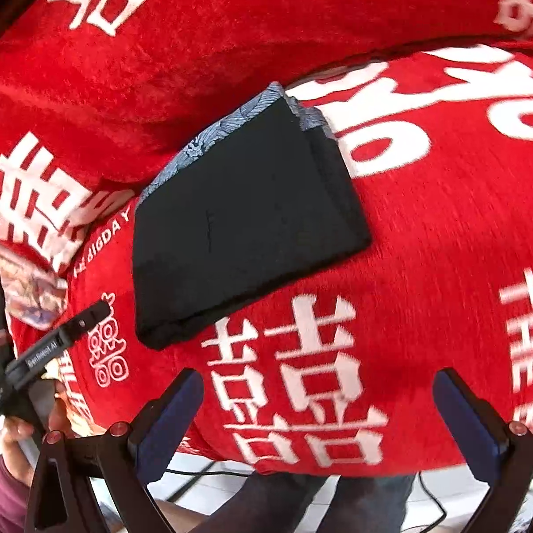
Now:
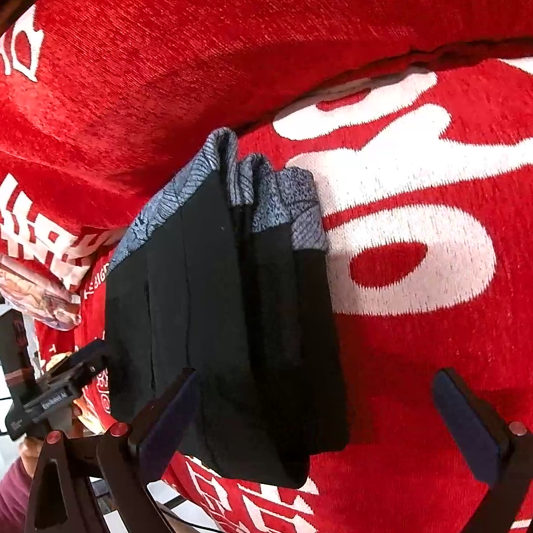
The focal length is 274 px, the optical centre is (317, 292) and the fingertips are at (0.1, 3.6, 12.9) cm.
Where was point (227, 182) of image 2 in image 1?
[289, 104]
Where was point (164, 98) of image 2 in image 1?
[228, 63]
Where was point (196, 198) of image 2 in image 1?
[265, 114]
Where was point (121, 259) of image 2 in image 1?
[165, 180]
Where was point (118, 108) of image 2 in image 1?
[191, 65]
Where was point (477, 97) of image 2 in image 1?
[411, 72]
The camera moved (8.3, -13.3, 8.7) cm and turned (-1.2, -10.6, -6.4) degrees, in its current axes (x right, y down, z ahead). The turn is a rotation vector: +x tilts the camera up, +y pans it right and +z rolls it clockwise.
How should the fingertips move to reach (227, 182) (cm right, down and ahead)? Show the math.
Match in image 1: (289, 104)
Lens distortion: noticeable, but triangulation still works here
With the camera's turn undone = (289, 104) rotated by (1.2, 10.6, 6.4) degrees = (362, 95)
Shift in x = 362 - 227 = 135 px
Pixels from centre = 362 - 317 = 45 px
Depth = (focal length × move right - pixels from centre × move ahead) / shift = (274 × 8.3 - 45 × 8.7) / 135 = (2274.2 - 391.5) / 135 = 1882.7 / 135 = 13.9 cm
Right of the camera ≈ -5.1 cm
Down from the camera ≈ -6.2 cm
Offset = (right, down, depth) - fingertips = (-5.1, -6.2, 13.9) - (0.1, 3.6, 12.9) = (-5.2, -9.8, 1.0) cm
Between the fingers? no
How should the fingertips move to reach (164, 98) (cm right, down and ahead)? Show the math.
Match in image 1: (228, 63)
Lens distortion: too large to triangulate
Estimated depth ≈ 14.5 cm
Right of the camera ≈ -11.8 cm
Down from the camera ≈ -15.0 cm
Offset = (right, down, depth) - fingertips = (-11.8, -15.0, 14.5) - (0.1, 3.6, 12.9) = (-11.9, -18.6, 1.6) cm
Between the fingers? no
